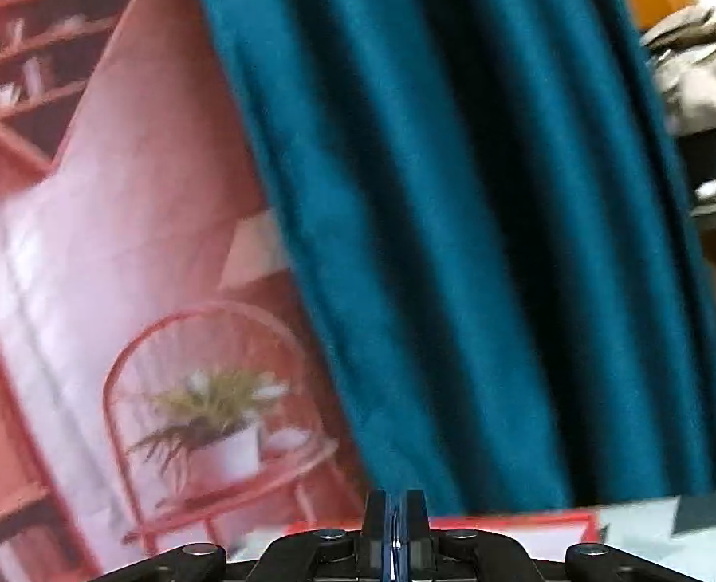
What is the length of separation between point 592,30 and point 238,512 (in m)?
1.022

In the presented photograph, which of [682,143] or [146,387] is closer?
[682,143]

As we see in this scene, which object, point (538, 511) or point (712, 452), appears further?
point (712, 452)

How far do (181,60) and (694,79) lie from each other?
959mm

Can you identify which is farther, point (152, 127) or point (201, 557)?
point (152, 127)

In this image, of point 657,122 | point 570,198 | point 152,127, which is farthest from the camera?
point 152,127

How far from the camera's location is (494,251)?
0.565 metres

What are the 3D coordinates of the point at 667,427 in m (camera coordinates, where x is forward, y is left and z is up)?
(0.630, -0.368, -0.155)

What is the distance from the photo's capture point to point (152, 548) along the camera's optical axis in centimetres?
102.8

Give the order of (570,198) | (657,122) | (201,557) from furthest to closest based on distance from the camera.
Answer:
(657,122) > (570,198) > (201,557)

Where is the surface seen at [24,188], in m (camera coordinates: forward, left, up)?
(1.000, 0.631, 0.210)

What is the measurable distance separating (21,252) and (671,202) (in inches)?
41.33

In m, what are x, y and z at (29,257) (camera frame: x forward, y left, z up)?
(0.994, 0.611, 0.077)

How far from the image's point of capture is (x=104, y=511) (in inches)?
39.35

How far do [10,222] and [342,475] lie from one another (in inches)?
33.04

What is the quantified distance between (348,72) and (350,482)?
2.955 feet

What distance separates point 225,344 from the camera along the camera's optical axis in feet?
3.730

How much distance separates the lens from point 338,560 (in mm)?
94

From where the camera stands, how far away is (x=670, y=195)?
2.030 feet

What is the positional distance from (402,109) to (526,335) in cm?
25.0

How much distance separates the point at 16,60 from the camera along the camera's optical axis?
100.6cm

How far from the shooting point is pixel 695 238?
622 millimetres

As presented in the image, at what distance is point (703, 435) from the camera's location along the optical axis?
2.096ft
